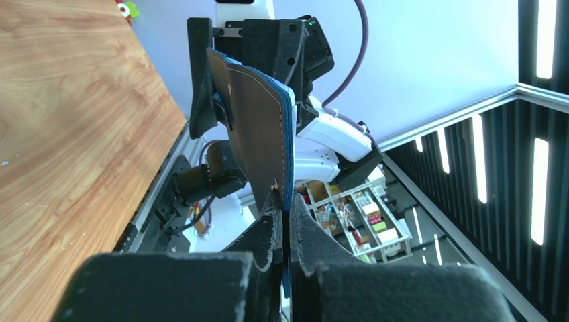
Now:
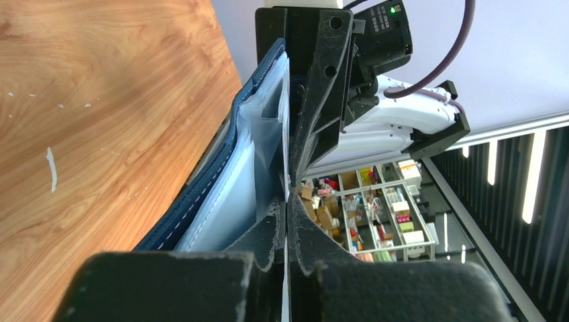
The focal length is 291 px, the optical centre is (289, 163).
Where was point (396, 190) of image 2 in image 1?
[364, 194]
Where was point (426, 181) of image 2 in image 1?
[390, 180]
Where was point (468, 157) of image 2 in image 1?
[422, 148]
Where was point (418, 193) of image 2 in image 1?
[384, 193]
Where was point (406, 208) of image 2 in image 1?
[376, 209]
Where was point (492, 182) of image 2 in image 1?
[447, 170]
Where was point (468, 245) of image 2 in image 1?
[439, 234]
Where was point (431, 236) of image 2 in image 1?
[404, 232]
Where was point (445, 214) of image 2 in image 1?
[413, 208]
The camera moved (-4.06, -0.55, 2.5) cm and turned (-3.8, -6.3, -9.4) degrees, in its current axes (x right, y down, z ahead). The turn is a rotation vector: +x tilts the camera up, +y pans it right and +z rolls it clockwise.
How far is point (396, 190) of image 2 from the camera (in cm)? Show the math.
Same point in image 1: (364, 194)
Lens distortion: small
Corrected for the turn = (364, 194) rotated by (3.8, 6.3, 9.4) degrees = (394, 190)
Shift in x = 394 - 396 = -2 px, too small to triangulate
Estimated depth ≈ 492.9 cm
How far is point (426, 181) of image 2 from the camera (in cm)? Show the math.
Same point in image 1: (390, 180)
Lens distortion: small
Corrected for the turn = (390, 180) rotated by (3.8, 6.3, 9.4) degrees = (424, 181)
Shift in x = 424 - 426 = -2 px, too small to triangulate
Estimated depth ≈ 498.6 cm
